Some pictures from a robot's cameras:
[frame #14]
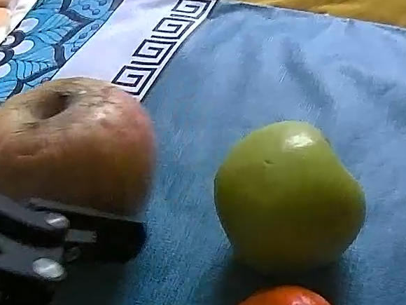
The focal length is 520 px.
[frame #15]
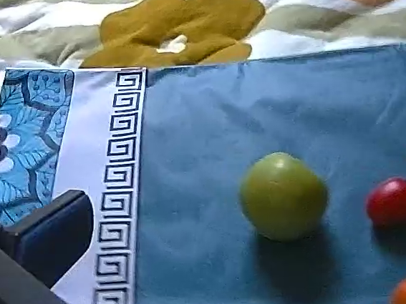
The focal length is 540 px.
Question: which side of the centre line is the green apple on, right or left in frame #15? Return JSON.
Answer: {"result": "right"}

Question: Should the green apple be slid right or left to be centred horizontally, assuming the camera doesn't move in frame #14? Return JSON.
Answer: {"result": "left"}

